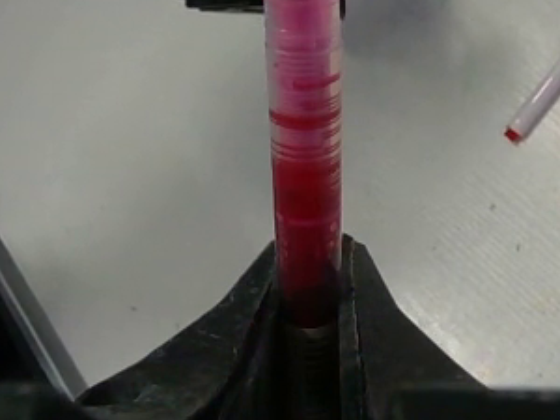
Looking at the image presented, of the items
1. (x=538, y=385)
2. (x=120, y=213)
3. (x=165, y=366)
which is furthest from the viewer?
(x=120, y=213)

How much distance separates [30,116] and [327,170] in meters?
0.56

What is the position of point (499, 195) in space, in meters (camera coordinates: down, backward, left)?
(-0.008, -0.391, -0.119)

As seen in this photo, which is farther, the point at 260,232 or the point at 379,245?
the point at 260,232

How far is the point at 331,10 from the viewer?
9.1 cm

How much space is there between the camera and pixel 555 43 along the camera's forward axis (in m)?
0.39

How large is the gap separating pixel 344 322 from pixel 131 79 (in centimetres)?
49.0

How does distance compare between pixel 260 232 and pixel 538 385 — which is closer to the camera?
pixel 538 385

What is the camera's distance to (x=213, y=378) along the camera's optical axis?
0.08 meters

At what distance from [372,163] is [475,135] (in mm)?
65

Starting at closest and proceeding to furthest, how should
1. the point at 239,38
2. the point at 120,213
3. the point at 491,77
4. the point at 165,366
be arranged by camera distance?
the point at 165,366
the point at 491,77
the point at 239,38
the point at 120,213

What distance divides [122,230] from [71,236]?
5.2 cm

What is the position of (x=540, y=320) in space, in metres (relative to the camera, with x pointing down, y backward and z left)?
(0.056, -0.369, -0.133)

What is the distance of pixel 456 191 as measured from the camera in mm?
404

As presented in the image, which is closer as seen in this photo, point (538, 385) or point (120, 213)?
point (538, 385)

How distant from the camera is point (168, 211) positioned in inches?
20.46

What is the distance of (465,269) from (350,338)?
0.32 m

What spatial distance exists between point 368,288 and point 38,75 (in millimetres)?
570

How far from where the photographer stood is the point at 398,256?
418mm

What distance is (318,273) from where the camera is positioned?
0.361 feet

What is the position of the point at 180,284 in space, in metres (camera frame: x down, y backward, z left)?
(0.049, -0.504, 0.066)

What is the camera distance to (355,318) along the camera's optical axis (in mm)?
100

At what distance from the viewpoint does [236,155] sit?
49.4cm
